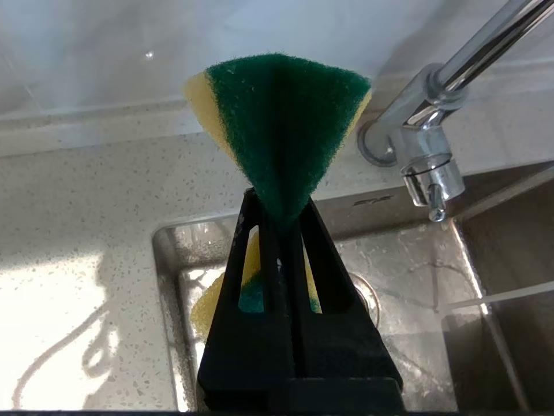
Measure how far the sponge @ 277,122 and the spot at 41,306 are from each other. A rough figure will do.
30cm
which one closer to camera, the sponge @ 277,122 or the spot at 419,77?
the sponge @ 277,122
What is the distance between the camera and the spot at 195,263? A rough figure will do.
53cm
